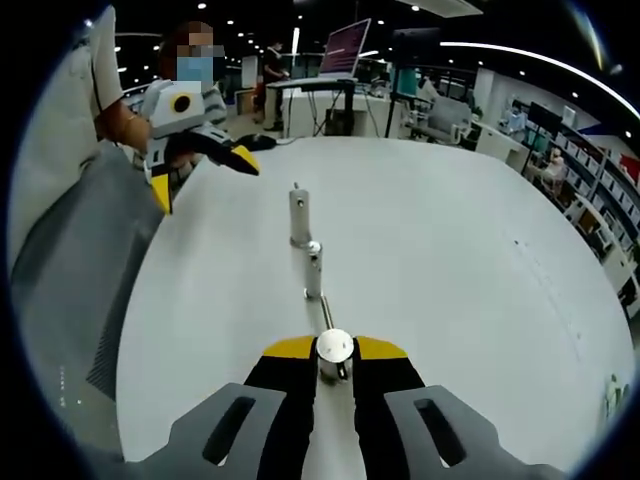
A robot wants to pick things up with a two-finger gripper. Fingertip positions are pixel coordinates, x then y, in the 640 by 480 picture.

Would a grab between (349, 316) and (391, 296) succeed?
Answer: No

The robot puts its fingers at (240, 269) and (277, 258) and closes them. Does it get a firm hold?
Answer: No

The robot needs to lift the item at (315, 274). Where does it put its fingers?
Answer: [[288, 290], [342, 266]]

